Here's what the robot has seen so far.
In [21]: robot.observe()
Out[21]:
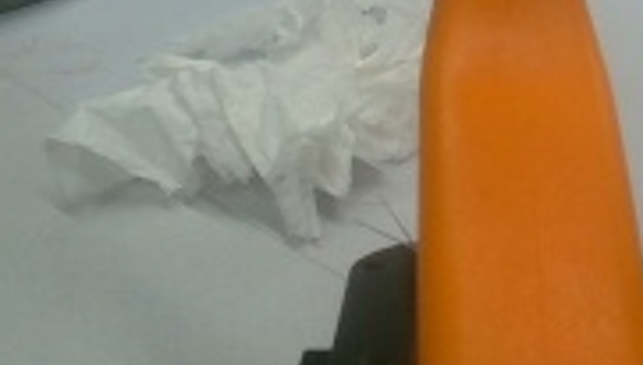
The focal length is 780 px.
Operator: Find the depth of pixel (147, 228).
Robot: 26.5 centimetres
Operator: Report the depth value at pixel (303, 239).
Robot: 24.7 centimetres
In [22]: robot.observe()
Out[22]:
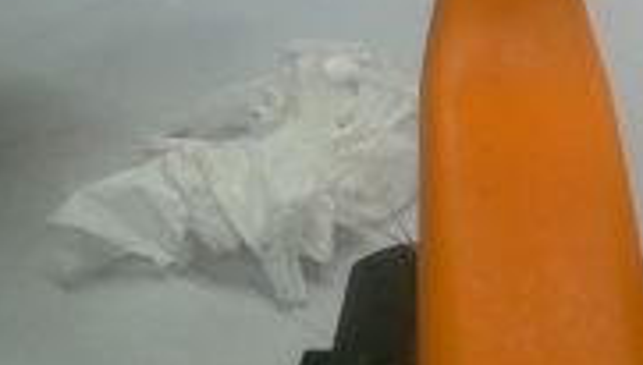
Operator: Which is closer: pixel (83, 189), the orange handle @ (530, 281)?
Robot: the orange handle @ (530, 281)
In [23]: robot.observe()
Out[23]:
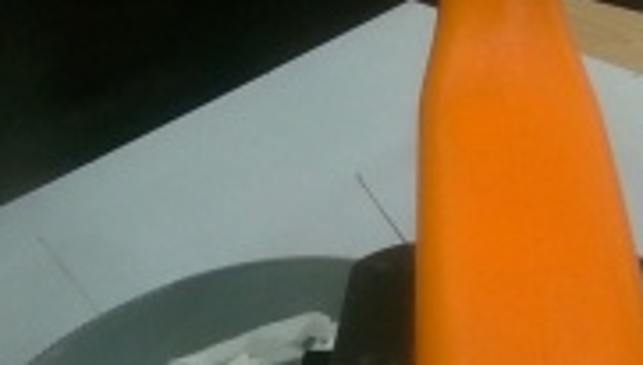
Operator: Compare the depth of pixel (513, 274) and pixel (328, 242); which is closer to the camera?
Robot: pixel (513, 274)
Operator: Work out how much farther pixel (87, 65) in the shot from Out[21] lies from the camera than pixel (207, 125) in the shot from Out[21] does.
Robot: 10.2 centimetres
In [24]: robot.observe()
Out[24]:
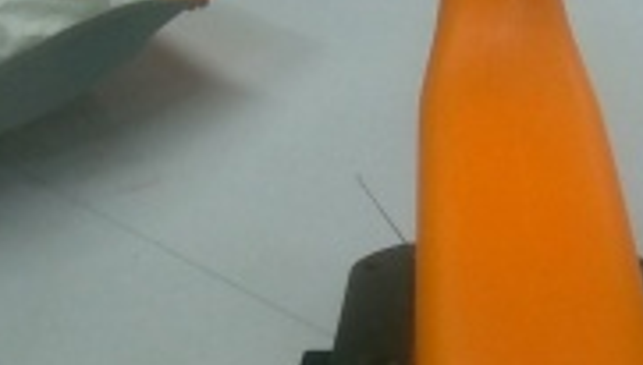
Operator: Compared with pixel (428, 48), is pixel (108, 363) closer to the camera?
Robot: yes
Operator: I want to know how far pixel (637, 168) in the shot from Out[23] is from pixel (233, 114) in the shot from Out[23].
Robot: 24.1 centimetres
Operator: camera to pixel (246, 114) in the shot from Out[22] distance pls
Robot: 35.8 centimetres
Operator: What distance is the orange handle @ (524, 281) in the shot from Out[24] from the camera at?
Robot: 7.8 centimetres
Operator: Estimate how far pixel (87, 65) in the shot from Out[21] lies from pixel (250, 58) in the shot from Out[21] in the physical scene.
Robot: 7.5 centimetres
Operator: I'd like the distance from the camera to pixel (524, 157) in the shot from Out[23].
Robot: 8.9 centimetres
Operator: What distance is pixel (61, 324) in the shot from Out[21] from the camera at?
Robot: 23.7 centimetres
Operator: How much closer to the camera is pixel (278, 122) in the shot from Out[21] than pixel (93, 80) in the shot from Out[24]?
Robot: 11.5 centimetres
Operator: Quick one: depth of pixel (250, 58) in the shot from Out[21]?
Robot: 33.8 centimetres
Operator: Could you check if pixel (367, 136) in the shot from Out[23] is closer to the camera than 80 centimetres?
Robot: yes
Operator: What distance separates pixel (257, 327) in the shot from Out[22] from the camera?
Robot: 25.3 centimetres
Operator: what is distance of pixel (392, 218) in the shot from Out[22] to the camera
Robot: 28.4 centimetres
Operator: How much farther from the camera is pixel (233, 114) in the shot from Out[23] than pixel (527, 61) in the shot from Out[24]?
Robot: 37.5 centimetres
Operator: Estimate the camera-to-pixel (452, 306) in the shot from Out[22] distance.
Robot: 7.6 centimetres
